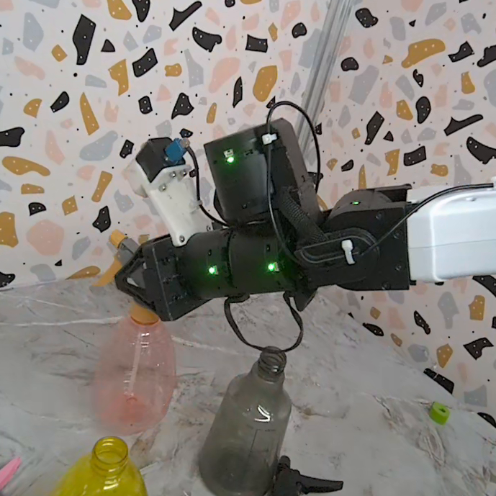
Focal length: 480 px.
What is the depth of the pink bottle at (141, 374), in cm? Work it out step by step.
Physical size ≈ 9.0 cm
Edge pixels: (100, 358), (175, 387)
Size in pixels = √((175 - 100)² + (387 - 358)²) = 80 px
Depth = focal length × physical size / size in pixels = 480 × 9.0 / 80 = 54.0 cm
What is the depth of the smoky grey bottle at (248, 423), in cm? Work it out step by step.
Physical size ≈ 7.1 cm
Edge pixels: (216, 414), (284, 435)
Size in pixels = √((284 - 216)² + (435 - 414)²) = 71 px
Depth = focal length × physical size / size in pixels = 480 × 7.1 / 71 = 48.0 cm
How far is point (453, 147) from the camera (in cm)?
83.9
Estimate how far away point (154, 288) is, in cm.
41.5
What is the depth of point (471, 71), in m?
0.808
